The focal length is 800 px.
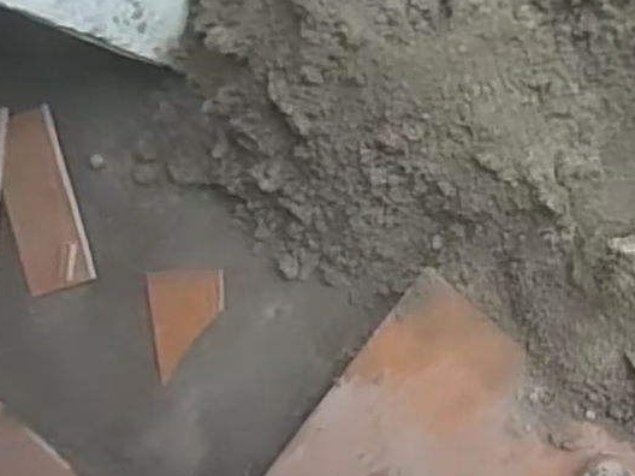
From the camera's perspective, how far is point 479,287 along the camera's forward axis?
1040 mm

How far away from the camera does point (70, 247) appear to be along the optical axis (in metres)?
1.282

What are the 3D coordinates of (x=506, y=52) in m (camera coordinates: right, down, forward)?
(0.225, -0.222, 0.944)

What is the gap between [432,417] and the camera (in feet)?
3.440

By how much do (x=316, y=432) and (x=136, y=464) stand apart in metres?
0.300

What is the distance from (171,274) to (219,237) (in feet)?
0.290

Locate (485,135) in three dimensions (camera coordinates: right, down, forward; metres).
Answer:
(0.199, -0.123, 0.943)

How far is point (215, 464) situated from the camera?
122.9 centimetres

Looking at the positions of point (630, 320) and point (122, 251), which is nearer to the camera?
point (630, 320)

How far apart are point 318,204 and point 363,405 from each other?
0.913ft

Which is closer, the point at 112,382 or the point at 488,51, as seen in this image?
the point at 488,51

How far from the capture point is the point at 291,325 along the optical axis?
1208 mm

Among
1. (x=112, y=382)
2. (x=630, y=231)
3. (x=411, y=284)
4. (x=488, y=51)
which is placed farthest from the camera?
(x=112, y=382)

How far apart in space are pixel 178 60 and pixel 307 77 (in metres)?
0.236

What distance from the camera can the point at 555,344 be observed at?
963 mm

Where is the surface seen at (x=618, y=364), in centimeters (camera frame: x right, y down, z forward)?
(36.9, 15.6, 92.6)

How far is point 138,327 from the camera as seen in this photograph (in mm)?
1250

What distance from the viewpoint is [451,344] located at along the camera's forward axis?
1031 mm

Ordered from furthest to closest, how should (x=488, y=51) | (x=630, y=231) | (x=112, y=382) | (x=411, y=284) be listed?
(x=112, y=382), (x=411, y=284), (x=488, y=51), (x=630, y=231)

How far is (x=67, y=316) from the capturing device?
1268mm

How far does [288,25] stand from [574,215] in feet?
1.286

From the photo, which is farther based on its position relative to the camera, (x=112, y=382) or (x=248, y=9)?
(x=112, y=382)

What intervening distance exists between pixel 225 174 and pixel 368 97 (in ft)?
0.934
